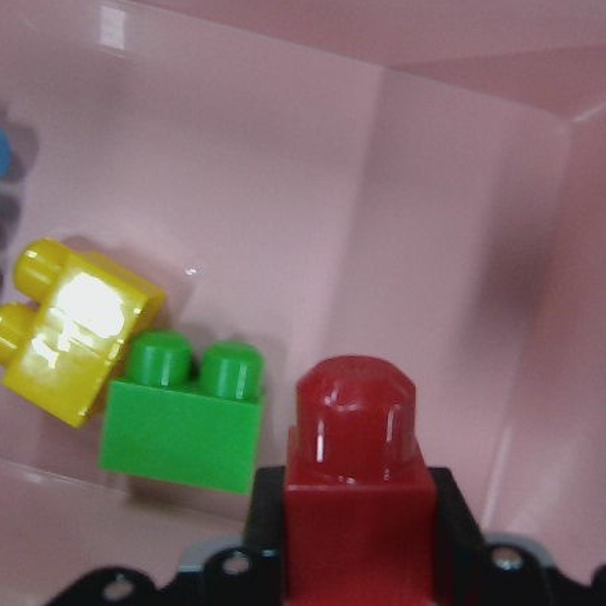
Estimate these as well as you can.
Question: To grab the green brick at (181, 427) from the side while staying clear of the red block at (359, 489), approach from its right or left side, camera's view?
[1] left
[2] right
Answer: 1

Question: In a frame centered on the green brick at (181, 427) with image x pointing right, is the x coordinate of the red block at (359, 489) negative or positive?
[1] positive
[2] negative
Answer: 1

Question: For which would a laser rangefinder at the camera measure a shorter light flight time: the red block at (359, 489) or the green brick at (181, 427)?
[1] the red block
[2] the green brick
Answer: 1

